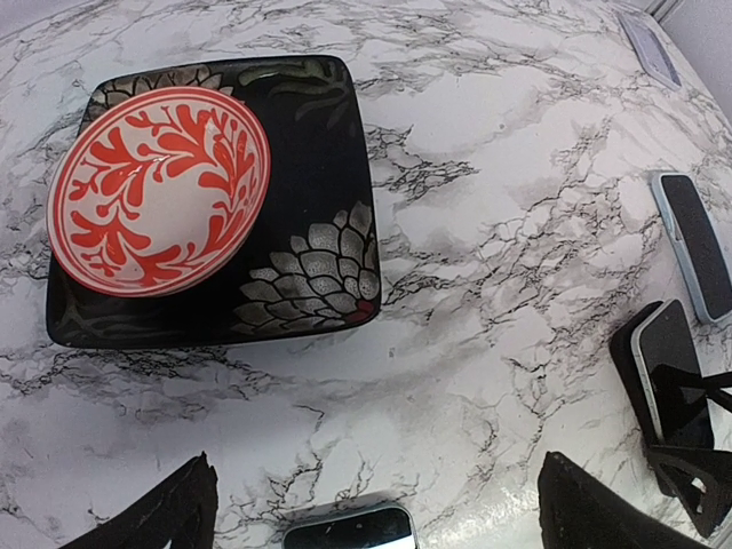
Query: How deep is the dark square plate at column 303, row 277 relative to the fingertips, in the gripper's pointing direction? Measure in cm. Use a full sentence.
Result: The approach depth from the fingertips to the dark square plate at column 303, row 277 is about 12.7 centimetres.
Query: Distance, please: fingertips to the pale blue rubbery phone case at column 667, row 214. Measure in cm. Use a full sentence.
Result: From the end effector fingertips to the pale blue rubbery phone case at column 667, row 214 it is 34.9 centimetres.
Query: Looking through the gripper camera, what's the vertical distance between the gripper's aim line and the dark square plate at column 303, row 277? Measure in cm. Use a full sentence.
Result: In the wrist view, the vertical jog that puts the tool tip in line with the dark square plate at column 303, row 277 is 0.3 centimetres up.
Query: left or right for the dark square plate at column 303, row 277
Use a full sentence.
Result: With respect to the fingers, the dark square plate at column 303, row 277 is located on the left.
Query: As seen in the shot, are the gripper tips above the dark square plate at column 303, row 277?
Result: No.
